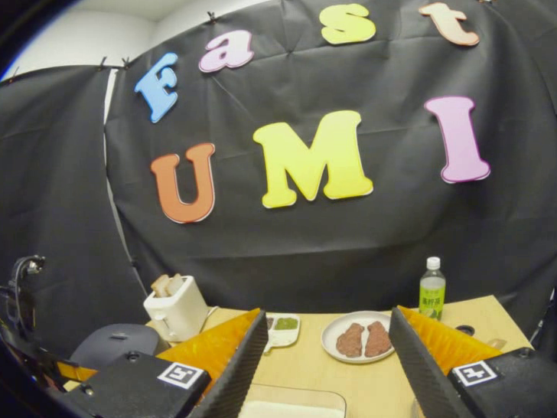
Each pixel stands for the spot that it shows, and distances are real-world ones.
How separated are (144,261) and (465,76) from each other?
1563 millimetres

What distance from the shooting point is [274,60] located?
77.3 cm

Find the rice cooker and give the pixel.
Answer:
[115,339]

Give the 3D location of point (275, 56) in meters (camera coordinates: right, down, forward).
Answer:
(-0.042, -0.657, 0.769)

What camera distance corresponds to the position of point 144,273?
1014 millimetres

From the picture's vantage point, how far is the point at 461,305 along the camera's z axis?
0.497 meters

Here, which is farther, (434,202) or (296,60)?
(296,60)

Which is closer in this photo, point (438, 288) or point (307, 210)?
point (438, 288)

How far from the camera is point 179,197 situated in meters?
0.923

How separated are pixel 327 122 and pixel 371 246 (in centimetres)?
48.2

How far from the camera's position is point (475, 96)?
0.543m

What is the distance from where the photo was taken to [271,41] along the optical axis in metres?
0.767

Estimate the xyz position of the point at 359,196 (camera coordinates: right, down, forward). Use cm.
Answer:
(25.3, -4.6, 73.4)

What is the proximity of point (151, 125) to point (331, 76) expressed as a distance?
0.766m

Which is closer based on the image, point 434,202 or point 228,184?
point 434,202

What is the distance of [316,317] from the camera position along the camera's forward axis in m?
0.676

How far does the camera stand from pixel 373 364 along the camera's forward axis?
41.8cm

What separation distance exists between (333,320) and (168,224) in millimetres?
746
